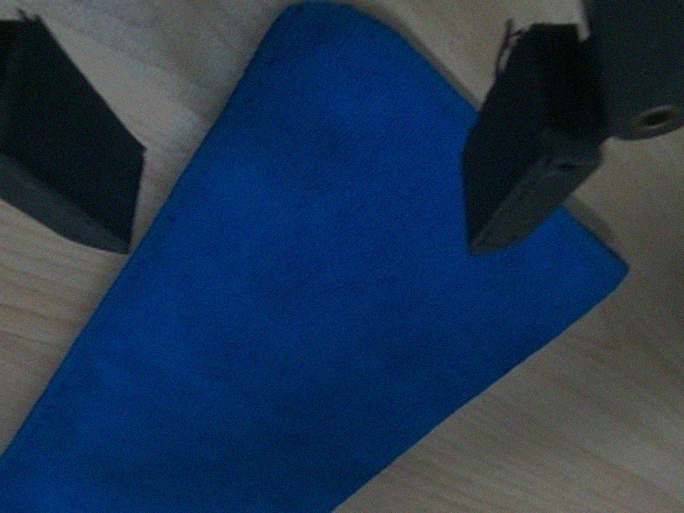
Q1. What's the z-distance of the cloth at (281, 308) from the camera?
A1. about 17.3 cm

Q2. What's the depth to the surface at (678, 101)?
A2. about 5.8 cm

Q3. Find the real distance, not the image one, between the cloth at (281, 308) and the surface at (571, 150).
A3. about 12.8 cm

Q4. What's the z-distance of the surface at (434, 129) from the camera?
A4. about 14.4 cm

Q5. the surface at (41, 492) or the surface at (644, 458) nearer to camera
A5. the surface at (41, 492)

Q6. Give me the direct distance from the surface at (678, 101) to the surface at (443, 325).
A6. about 13.7 cm

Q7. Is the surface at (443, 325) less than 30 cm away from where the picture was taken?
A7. yes

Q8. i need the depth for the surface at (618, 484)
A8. about 28.6 cm

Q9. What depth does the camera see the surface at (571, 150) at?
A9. about 6.2 cm

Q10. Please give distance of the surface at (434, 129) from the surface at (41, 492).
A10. about 23.9 cm

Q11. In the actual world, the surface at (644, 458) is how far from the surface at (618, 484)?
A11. about 2.6 cm

